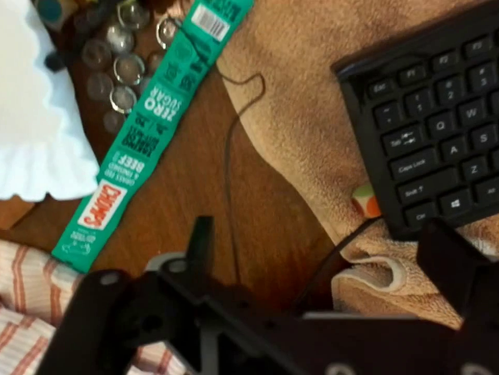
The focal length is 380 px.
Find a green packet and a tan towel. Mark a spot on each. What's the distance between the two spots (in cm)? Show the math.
Green packet: pixel (215, 17), depth: about 23.3 cm
Tan towel: pixel (296, 35), depth: about 24.7 cm
Difference in the image plane: about 5.1 cm
Depth difference = 24.7 - 23.3 = 1.4 cm
Total distance = sqrt(difference in the image plane^2 + depth difference^2) = sqrt(5.1^2 + 1.4^2) = 5.3 cm
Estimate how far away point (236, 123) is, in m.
0.279
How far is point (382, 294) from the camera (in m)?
0.285
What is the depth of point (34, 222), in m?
0.319
